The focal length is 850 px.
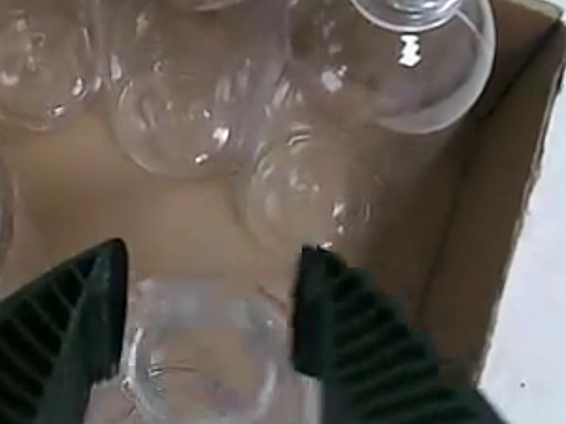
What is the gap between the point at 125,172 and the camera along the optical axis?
9.64 inches

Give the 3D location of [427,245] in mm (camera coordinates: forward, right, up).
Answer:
(246, 40, -9)

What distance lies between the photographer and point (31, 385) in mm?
104

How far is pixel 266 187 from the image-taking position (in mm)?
248

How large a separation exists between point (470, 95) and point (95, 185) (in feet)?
0.39

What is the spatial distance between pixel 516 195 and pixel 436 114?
0.05 meters

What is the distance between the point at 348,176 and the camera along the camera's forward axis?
0.25 metres

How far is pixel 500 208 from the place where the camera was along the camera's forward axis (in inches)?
8.37

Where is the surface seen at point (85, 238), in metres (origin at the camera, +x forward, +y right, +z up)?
(0.235, -0.055, -0.008)

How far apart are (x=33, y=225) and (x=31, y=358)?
13.2 centimetres

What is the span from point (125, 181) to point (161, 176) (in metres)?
0.01

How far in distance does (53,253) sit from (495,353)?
12.3 cm

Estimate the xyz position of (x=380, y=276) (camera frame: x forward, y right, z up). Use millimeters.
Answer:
(241, 27, -18)

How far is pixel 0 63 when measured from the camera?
240 mm

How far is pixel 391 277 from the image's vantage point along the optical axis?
9.50 inches

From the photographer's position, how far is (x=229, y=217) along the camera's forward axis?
244mm

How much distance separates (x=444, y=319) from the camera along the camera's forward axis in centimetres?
21.9

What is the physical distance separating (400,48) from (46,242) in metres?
0.12
